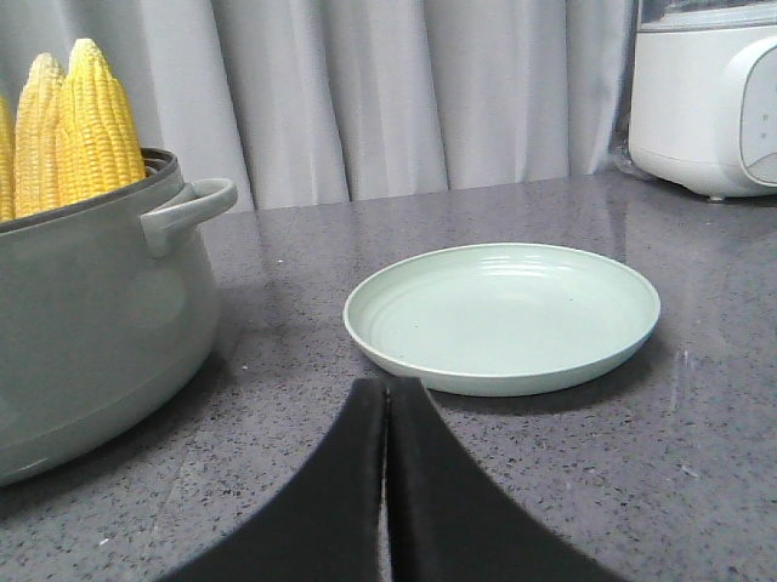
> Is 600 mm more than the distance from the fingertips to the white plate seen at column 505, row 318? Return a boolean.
true
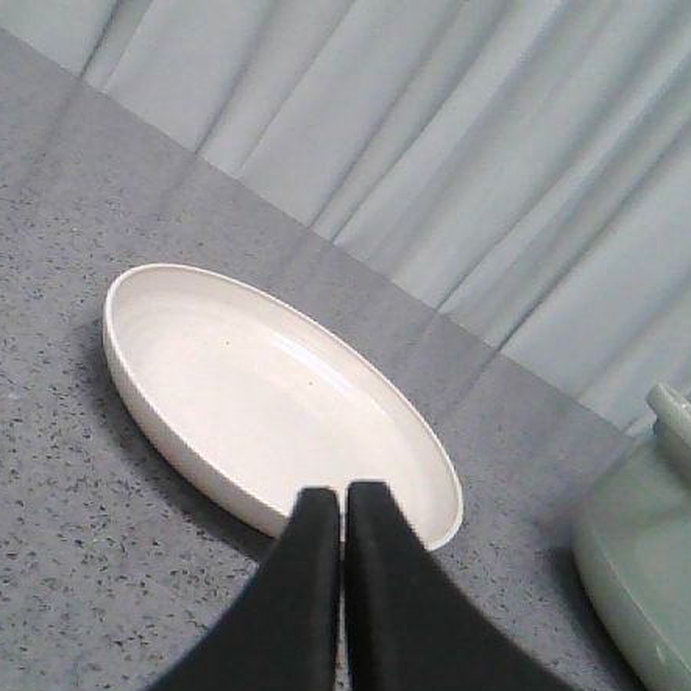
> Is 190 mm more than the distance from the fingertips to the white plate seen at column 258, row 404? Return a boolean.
false
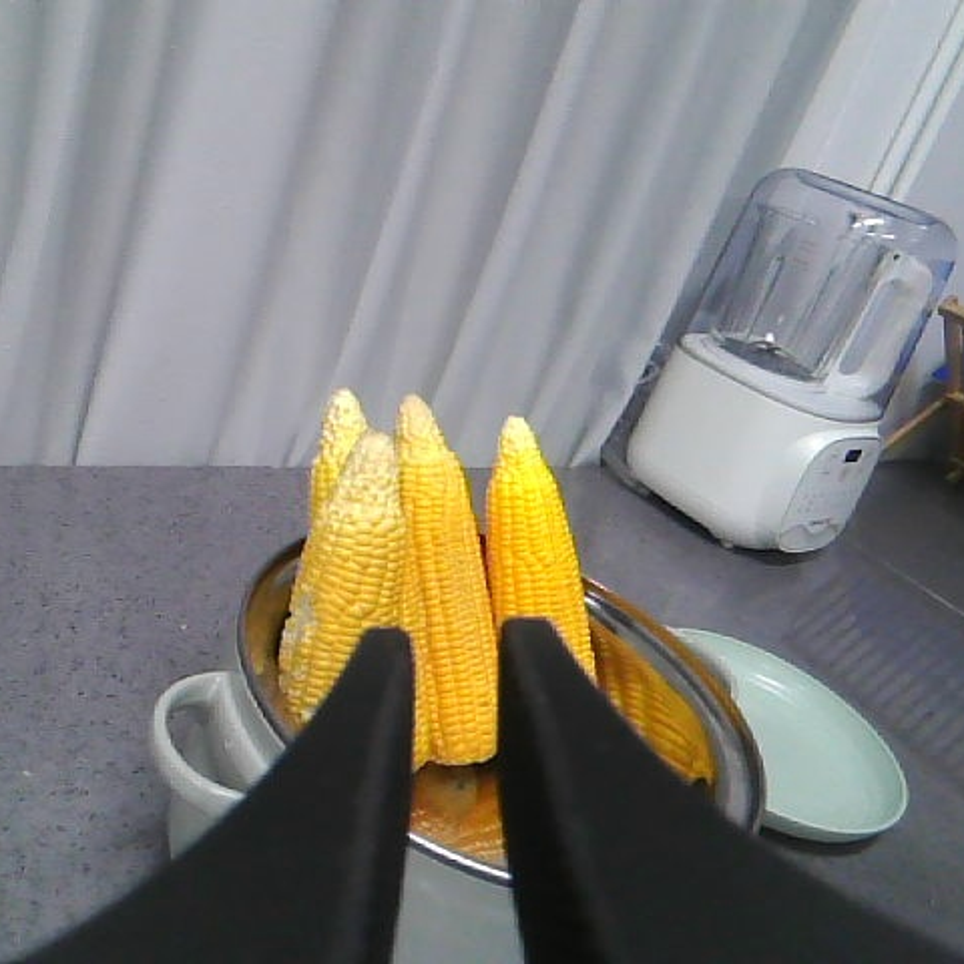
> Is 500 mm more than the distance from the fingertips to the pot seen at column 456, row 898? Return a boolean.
true
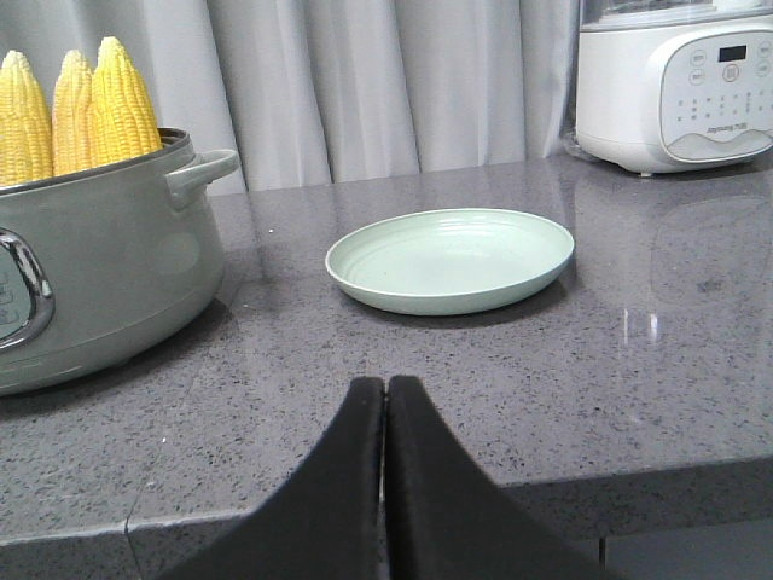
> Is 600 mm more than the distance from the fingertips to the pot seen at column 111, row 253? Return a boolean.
true
